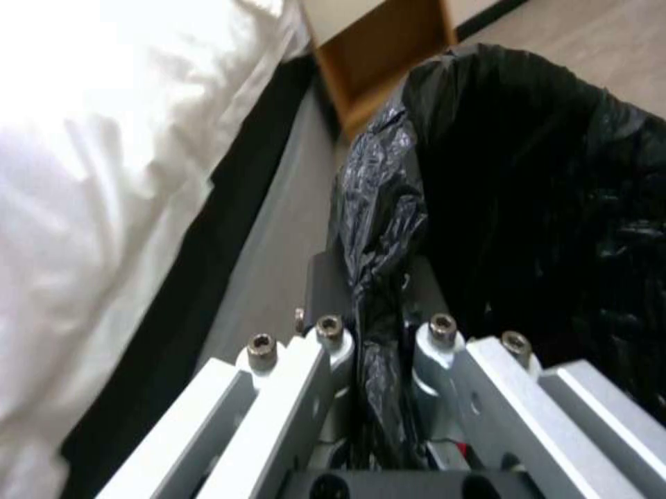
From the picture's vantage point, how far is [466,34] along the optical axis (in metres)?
1.265

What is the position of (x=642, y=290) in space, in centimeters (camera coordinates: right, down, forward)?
(16.9, 1.7, 18.1)

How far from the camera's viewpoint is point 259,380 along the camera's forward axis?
90mm

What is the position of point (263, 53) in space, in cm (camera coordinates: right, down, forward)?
(-15.8, -33.8, 77.4)

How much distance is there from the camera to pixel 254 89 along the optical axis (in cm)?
71.2

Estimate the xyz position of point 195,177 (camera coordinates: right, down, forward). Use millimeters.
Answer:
(-189, -74, 467)

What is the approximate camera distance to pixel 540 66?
15.3cm

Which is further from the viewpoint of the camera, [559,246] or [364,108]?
[364,108]

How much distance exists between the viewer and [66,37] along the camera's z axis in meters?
0.383

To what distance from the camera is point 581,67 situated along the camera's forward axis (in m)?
0.810

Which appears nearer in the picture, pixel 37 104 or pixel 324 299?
pixel 324 299

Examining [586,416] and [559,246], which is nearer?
[586,416]

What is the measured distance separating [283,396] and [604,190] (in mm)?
191

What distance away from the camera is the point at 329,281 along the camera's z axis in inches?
4.62

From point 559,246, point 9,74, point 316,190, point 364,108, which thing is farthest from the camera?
point 364,108

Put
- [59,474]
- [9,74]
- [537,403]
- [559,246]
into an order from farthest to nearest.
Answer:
1. [9,74]
2. [59,474]
3. [559,246]
4. [537,403]

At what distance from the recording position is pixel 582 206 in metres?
0.184

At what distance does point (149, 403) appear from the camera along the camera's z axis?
1.262 ft

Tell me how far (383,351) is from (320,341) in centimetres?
1.9

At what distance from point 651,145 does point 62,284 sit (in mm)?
423

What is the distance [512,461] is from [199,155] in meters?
0.499

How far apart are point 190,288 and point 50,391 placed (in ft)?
0.696

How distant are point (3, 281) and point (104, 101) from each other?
18.5 centimetres
